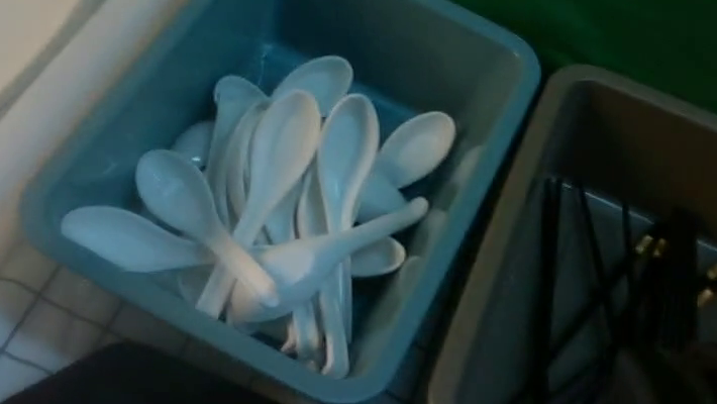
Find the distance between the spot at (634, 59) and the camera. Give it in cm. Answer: about 62.9 centimetres
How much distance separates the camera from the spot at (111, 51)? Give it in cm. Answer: about 51.0 centimetres
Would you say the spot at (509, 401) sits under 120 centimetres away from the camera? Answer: yes
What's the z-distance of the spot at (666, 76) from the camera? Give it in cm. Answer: about 63.0 centimetres
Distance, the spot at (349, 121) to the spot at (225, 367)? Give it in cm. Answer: about 17.1 centimetres
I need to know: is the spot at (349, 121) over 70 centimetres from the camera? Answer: no
